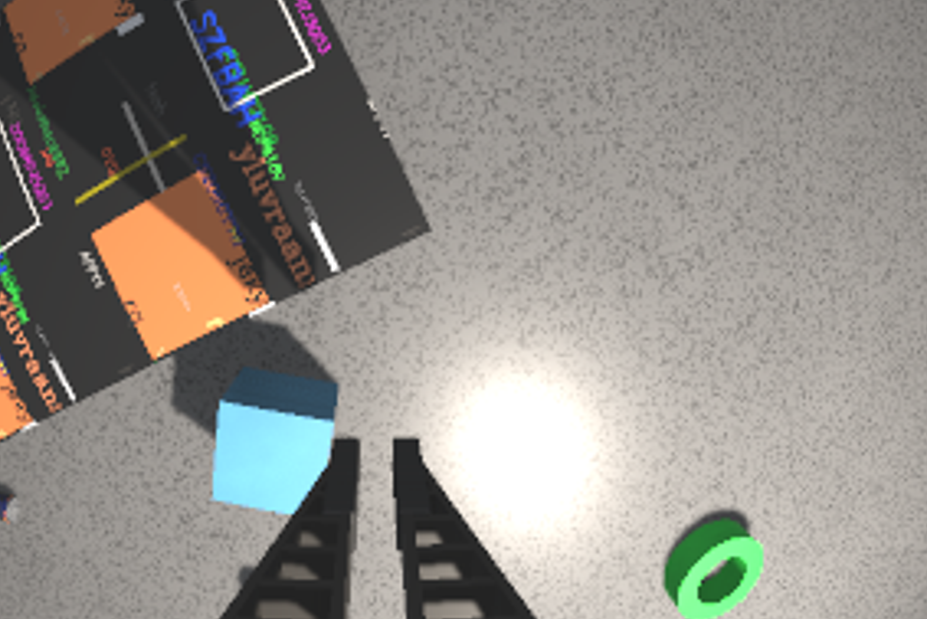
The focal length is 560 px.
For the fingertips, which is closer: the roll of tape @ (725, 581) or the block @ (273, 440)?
the block
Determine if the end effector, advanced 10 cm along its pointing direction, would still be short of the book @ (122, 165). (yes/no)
no
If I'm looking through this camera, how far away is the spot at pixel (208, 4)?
16.0 cm
